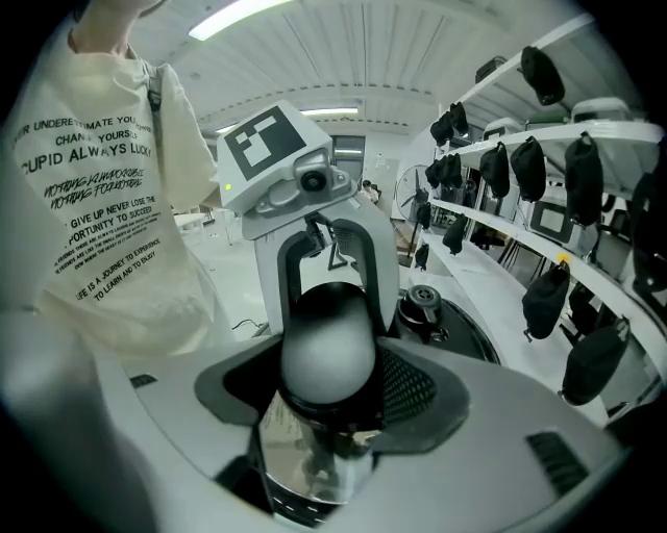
Need the camera-distance difference: the spot at 405,137 minus the spot at 339,197. Use centimeters. -> 318 cm
Give an estimate of the distance between the spot at 405,137 and the spot at 383,171. Use centimeters. -> 118 cm
What's the camera depth reading for the spot at 424,233? Use centimeters. -> 150 cm
Which is nearest the camera out of the spot at 441,177 and the spot at 383,171? -> The spot at 441,177
Depth reading at the spot at 375,122? Use centimeters. -> 330 cm
How far off is the spot at 368,146 from whoever took this picture? Use centimeters. -> 359 cm
Work out how far the spot at 375,122 is from the spot at 441,177. Use centimeters. -> 384 cm
